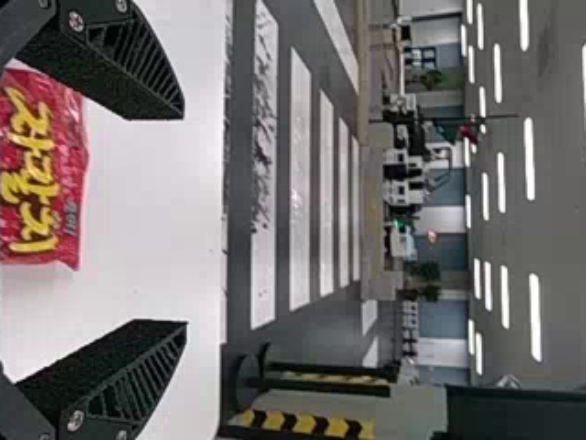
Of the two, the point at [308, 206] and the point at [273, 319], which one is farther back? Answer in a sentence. Depth comparison of the point at [308, 206] and the point at [273, 319]: the farther is the point at [308, 206].
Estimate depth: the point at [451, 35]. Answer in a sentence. In camera coordinates, the point at [451, 35] has a depth of 14.04 m.
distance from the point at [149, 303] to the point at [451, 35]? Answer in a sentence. The direct distance between the point at [149, 303] and the point at [451, 35] works out to 16.30 m.
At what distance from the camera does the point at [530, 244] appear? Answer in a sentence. The point at [530, 244] lies at roughly 5.99 m from the camera.
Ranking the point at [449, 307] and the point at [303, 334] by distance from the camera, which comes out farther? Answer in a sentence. Depth comparison of the point at [449, 307] and the point at [303, 334]: the farther is the point at [449, 307].
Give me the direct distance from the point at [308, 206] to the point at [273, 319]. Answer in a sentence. Taking depth into account, the point at [308, 206] and the point at [273, 319] are 1.26 m apart.
